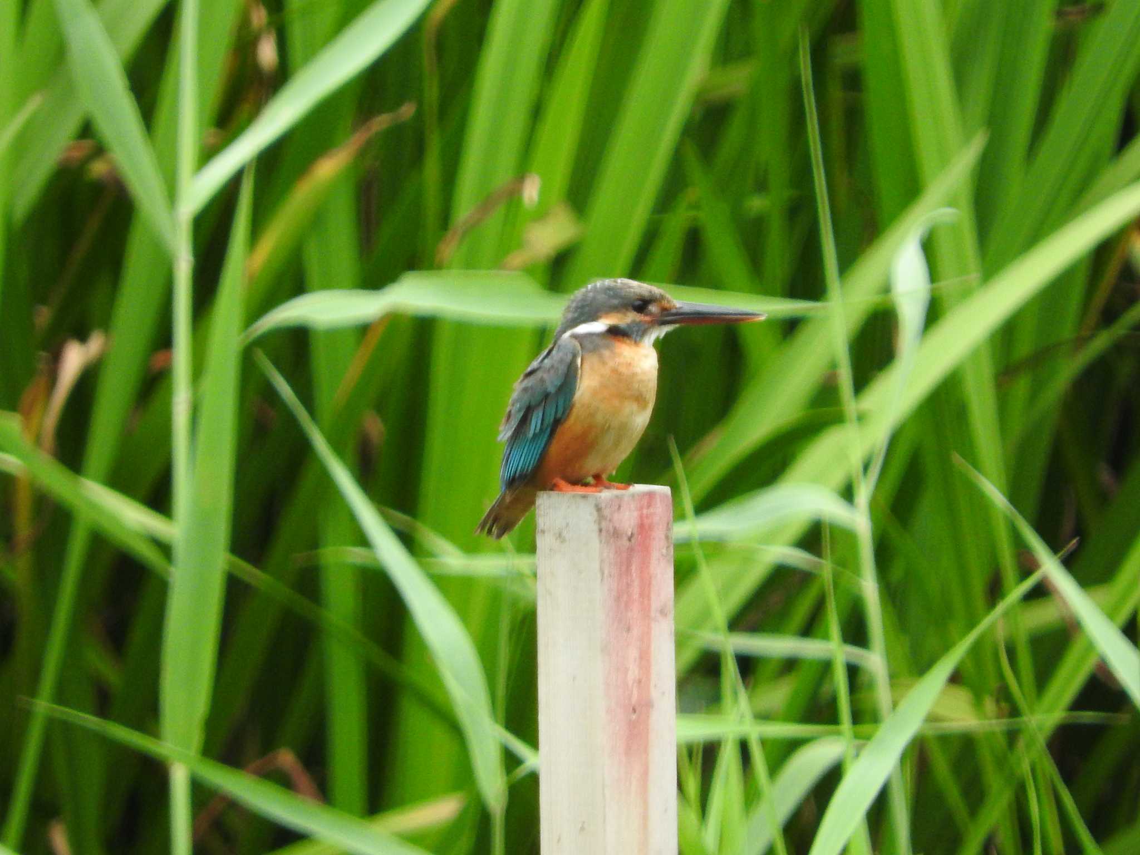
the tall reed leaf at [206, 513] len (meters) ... 0.197
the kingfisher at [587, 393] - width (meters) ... 0.054
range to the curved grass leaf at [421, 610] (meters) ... 0.699
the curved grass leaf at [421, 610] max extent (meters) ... 0.167
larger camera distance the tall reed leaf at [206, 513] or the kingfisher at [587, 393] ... kingfisher
